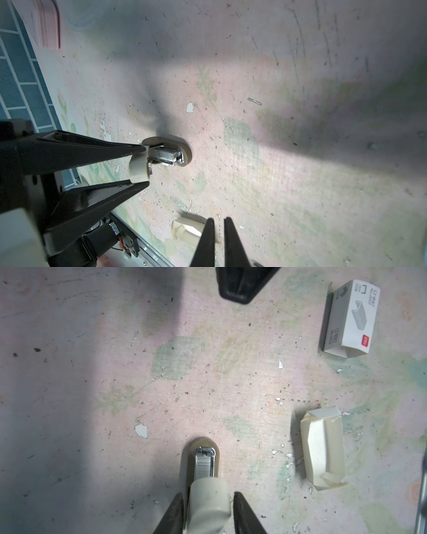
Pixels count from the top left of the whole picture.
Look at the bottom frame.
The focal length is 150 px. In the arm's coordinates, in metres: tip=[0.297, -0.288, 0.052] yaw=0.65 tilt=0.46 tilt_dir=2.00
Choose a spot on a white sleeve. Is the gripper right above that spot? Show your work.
White sleeve: at (348, 313)
Going straight down, the gripper lands at: (206, 499)
Error right in the image ≈ 0.127 m
Error up in the image ≈ 0.129 m
Image right, in the arm's axes = (cos(yaw), sin(yaw)) = (cos(0.65), sin(0.65)) = (0.796, 0.605)
Image up, in the arm's axes = (-sin(yaw), cos(yaw)) = (-0.605, 0.796)
Move = error right × image right + error up × image up = 0.127 × (0.796, 0.605) + 0.129 × (-0.605, 0.796) = (0.023, 0.180) m
Goal = tip + move = (0.297, -0.288) + (0.023, 0.180) = (0.320, -0.108) m
Distance to move = √(0.023² + 0.180²) = 0.181 m
Lined up (within 0.02 m)? 0.181 ≥ 0.02, so no
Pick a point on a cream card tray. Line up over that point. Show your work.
Cream card tray: at (322, 451)
Going straight down, the gripper lands at: (206, 499)
Error right in the image ≈ 0.110 m
Error up in the image ≈ 0.016 m
Image right, in the arm's axes = (cos(yaw), sin(yaw)) = (cos(0.65), sin(0.65)) = (0.796, 0.605)
Image up, in the arm's axes = (-sin(yaw), cos(yaw)) = (-0.605, 0.796)
Move = error right × image right + error up × image up = 0.110 × (0.796, 0.605) + 0.016 × (-0.605, 0.796) = (0.078, 0.079) m
Goal = tip + move = (0.297, -0.288) + (0.078, 0.079) = (0.375, -0.209) m
Distance to move = √(0.078² + 0.079²) = 0.111 m
Lined up before moving (within 0.02 m)? 0.111 ≥ 0.02, so no
